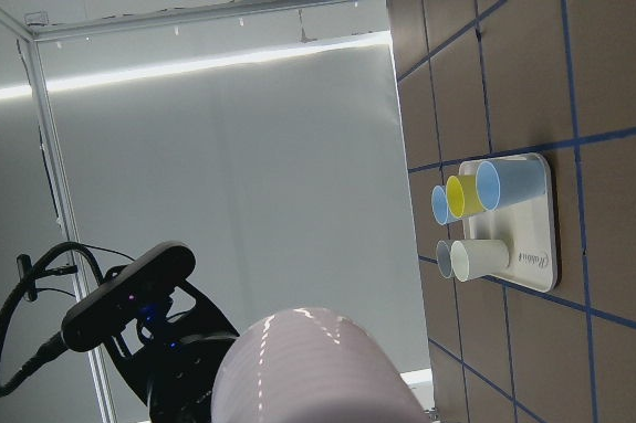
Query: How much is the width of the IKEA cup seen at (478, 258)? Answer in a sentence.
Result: The real width of the IKEA cup seen at (478, 258) is roughly 0.066m.
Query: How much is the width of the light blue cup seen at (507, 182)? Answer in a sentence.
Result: The breadth of the light blue cup seen at (507, 182) is about 0.064m.
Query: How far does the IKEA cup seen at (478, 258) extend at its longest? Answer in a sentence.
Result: Based on the photo, the length of the IKEA cup seen at (478, 258) is estimated at 0.100m.
